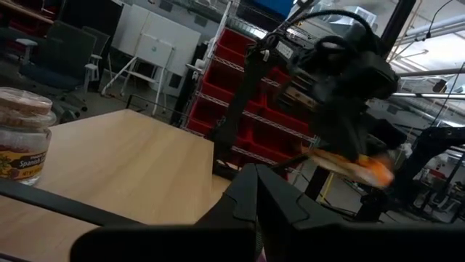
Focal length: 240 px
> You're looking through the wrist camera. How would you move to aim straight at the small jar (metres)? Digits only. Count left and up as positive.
0.15, 0.01
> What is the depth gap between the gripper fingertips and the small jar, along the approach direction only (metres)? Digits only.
0.05
